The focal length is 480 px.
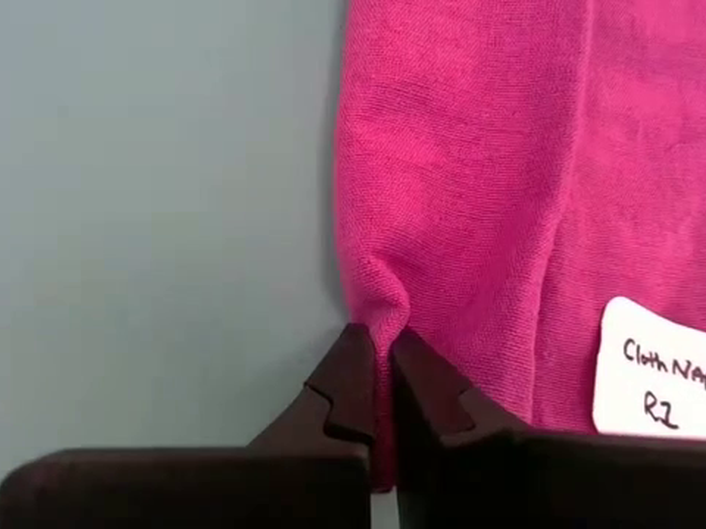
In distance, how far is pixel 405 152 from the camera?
13.9cm

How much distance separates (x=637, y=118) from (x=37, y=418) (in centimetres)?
19.1

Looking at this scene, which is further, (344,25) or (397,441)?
(344,25)

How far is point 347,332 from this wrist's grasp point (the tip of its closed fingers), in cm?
1.2

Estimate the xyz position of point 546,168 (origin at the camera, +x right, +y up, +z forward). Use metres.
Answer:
(0.055, 0.028, 0.141)

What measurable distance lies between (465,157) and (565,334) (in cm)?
5.8

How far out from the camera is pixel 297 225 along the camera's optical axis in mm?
127

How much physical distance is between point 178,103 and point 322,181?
0.045 meters

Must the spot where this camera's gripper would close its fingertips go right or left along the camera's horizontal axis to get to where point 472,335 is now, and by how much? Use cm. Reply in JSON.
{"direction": "right", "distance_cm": 2.8}

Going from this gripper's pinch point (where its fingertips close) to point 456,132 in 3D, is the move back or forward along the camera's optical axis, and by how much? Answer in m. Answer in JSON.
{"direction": "forward", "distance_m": 0.036}

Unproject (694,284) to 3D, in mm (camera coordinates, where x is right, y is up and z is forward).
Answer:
(103, -6, 150)

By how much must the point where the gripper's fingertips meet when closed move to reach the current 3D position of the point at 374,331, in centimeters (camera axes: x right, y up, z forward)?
(0.2, 0.3, 0.3)

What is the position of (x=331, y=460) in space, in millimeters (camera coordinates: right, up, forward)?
(-2, -14, 35)

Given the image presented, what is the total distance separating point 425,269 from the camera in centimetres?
13.5

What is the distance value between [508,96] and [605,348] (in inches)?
3.12

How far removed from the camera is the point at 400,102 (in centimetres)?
14.2

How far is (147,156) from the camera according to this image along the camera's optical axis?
0.123 m

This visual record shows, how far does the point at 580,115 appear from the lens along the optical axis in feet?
0.472

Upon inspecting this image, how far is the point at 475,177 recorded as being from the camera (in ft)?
0.472

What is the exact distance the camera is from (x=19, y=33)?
120mm

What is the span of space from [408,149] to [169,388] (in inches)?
3.63

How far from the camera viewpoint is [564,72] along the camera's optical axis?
0.147 meters

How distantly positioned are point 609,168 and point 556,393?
7.2 centimetres

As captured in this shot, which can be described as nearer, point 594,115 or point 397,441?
point 397,441
